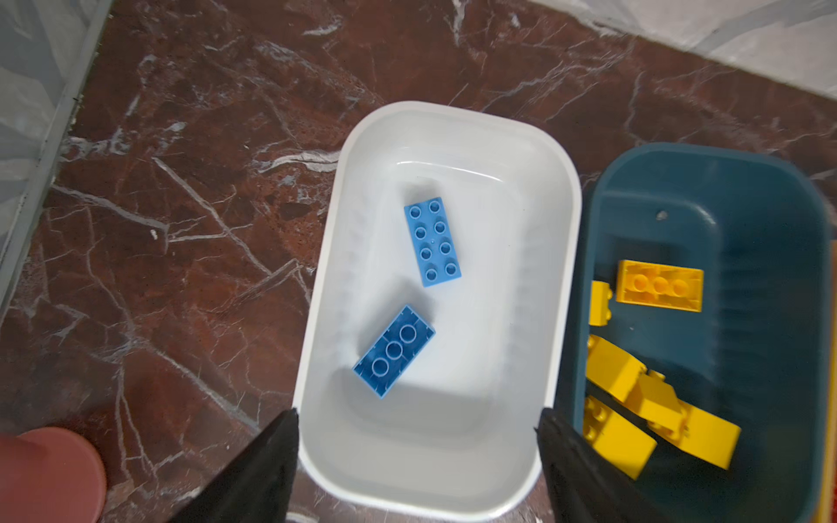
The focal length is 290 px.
Q1. Asked to hand over the right-hand one of the two as seen in the picture, which would you give, the yellow brick @ (614, 369) or the blue brick @ (396, 347)?
A1. the yellow brick

Q2. Which direction, right or left from the camera's perspective, does the yellow lego @ (649, 284) travel if someone pushes it directly toward the blue brick @ (396, 347)?
A2. left

